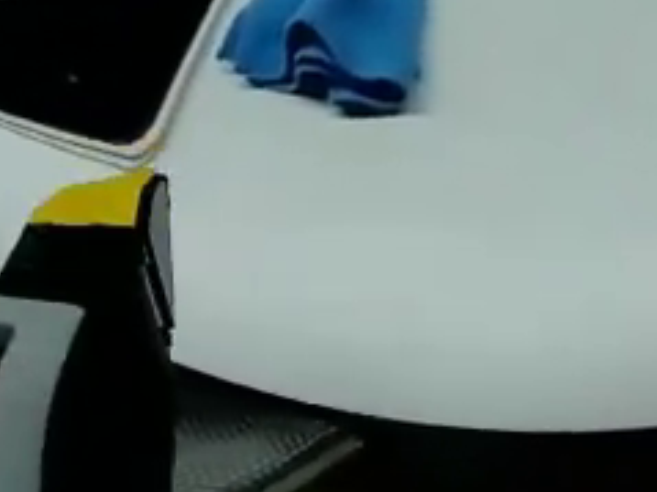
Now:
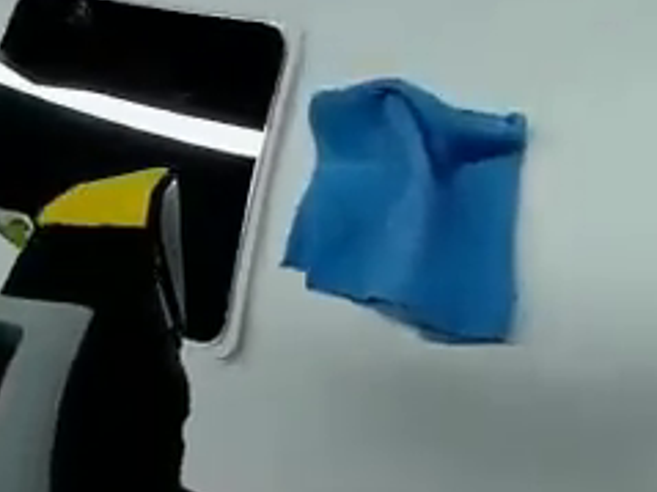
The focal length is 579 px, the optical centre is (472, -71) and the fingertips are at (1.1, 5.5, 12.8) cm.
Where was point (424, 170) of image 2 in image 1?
out of view
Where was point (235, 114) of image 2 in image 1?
out of view
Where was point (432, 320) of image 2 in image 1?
[343, 72]
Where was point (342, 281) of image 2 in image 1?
[266, 67]
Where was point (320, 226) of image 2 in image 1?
[254, 25]
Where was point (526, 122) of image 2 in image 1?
out of view
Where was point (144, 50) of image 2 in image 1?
out of view
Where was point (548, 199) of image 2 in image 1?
[459, 3]
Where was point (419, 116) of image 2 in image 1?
out of view
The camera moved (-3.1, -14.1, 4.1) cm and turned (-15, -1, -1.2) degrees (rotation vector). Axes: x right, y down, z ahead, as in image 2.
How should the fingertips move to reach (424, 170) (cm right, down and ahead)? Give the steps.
In image 1: out of view, so can't triangulate
Depth by eye ≈ 19.7 cm
Right of the camera ≈ -1.8 cm
Down from the camera ≈ 8.8 cm
From the fingertips = (right, down, depth) − fingertips = (-1.8, 8.8, 19.7) − (1.1, 5.5, 12.8) = (-2.9, 3.3, 6.9) cm
Between the fingers? no
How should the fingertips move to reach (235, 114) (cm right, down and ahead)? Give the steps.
In image 1: out of view, so can't triangulate
Depth by eye ≈ 23.8 cm
Right of the camera ≈ -10.8 cm
Down from the camera ≈ 8.4 cm
From the fingertips = (right, down, depth) − fingertips = (-10.8, 8.4, 23.8) − (1.1, 5.5, 12.8) = (-11.9, 2.9, 11.0) cm
Between the fingers? no
